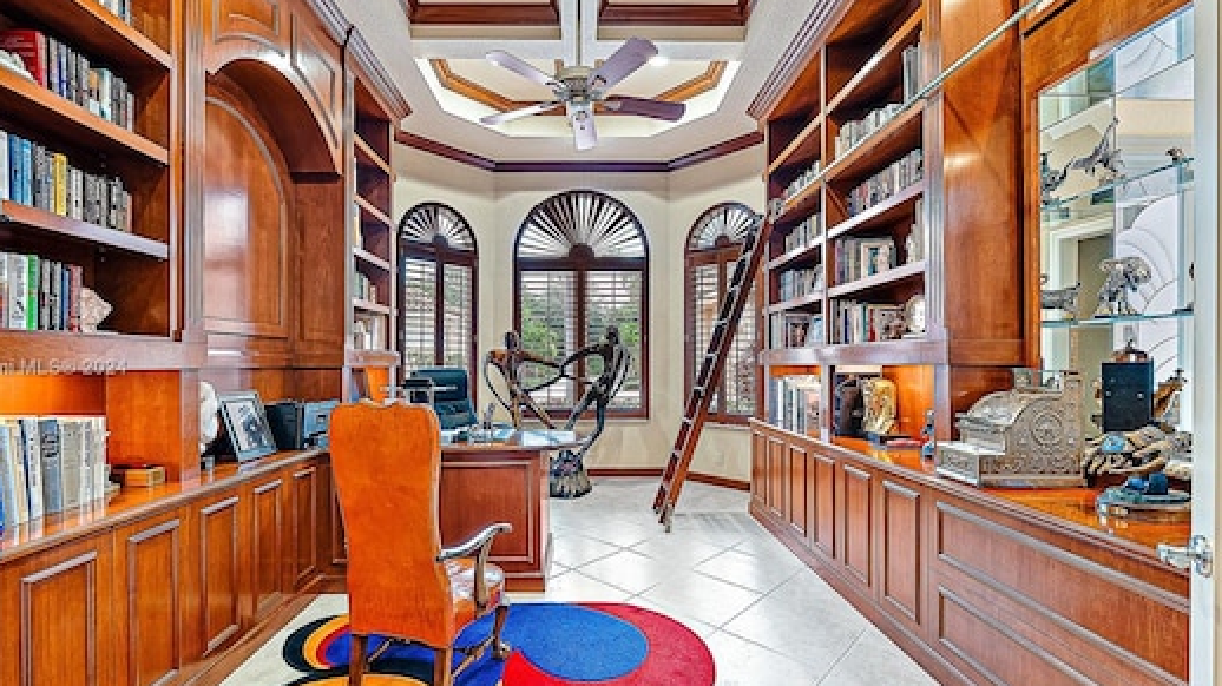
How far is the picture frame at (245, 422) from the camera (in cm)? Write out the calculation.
Endpoints: (235, 392), (257, 460)
Actual span ~ 37.0 cm
Span in pixels = sqrt((257 - 235)**2 + (460 - 392)**2) = 71 px
Focal length ~ 580 px
Distance = focal length * actual span / span in pixels = 580 * 37.0 / 71 = 302.3 cm
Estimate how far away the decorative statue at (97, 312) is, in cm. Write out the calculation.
Endpoints: (87, 286), (87, 333)
Actual span ~ 17.7 cm
Span in pixels = 333 - 286 = 47 px
Distance = focal length * actual span / span in pixels = 580 * 17.7 / 47 = 218.4 cm
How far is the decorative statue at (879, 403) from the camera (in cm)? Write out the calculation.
Endpoints: (878, 376), (879, 437)
Actual span ~ 37.4 cm
Span in pixels = sqrt((879 - 878)**2 + (437 - 376)**2) = 61 px
Distance = focal length * actual span / span in pixels = 580 * 37.4 / 61 = 355.6 cm
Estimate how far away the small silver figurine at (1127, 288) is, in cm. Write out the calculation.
Endpoints: (1124, 256), (1124, 314)
Actual span ~ 23.2 cm
Span in pixels = 314 - 256 = 58 px
Distance = focal length * actual span / span in pixels = 580 * 23.2 / 58 = 232.0 cm
